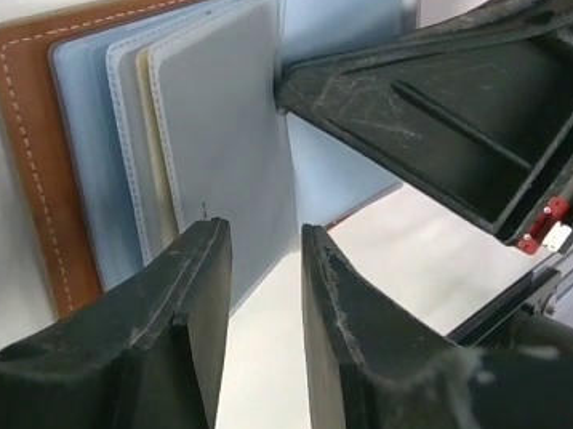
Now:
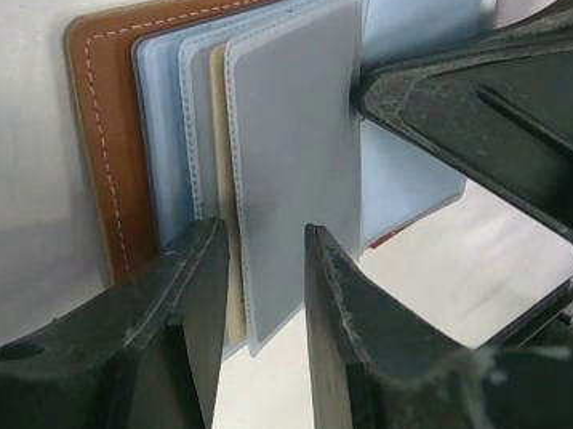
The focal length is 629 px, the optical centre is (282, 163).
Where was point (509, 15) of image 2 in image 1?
[431, 12]
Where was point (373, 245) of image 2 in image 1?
hidden
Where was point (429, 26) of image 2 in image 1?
[356, 23]
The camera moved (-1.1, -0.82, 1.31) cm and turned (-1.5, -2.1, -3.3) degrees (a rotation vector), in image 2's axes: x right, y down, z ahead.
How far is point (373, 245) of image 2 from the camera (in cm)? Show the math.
Match in image 1: hidden, so can't triangulate
Depth ≈ 23.8 cm
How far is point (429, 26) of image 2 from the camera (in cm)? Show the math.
Match in image 1: (356, 23)
Lens distortion: small
Corrected for the turn = (356, 23) rotated by (1.5, 2.1, 3.3) degrees = (389, 10)
Parallax in x = 389 - 429 = -40 px
Pixels from centre = 389 - 282 = 107 px
Depth = (focal length * move right - pixels from centre * move ahead) / parallax = (629 * (-1.1) - 107 * 1.31) / (-40) = (-691.9 - 140.17) / (-40) = -832.07 / (-40) = 20.8 cm
